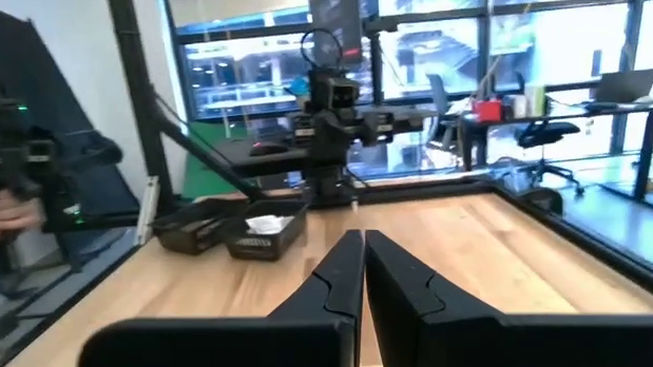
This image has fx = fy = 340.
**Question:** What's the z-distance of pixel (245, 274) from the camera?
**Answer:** roughly 0.515 m

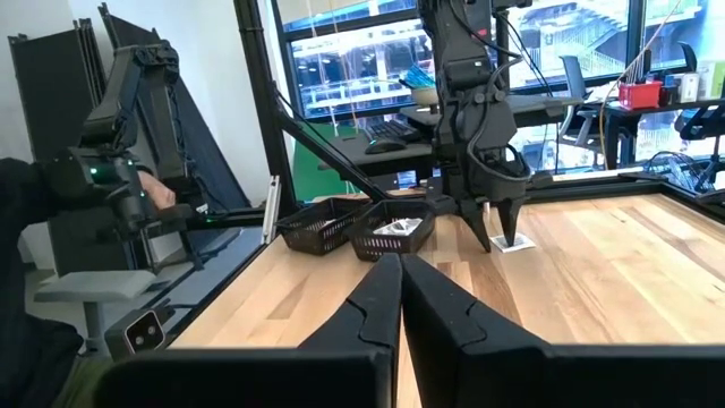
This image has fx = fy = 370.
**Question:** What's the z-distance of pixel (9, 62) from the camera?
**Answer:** roughly 2.096 m

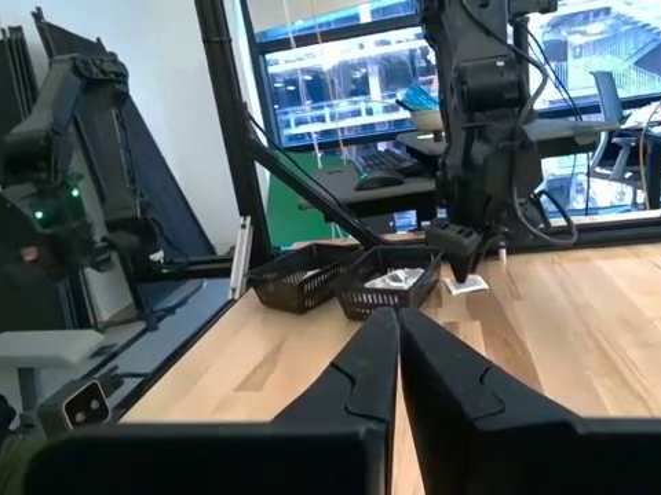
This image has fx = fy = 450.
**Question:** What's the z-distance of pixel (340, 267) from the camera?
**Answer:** roughly 0.672 m

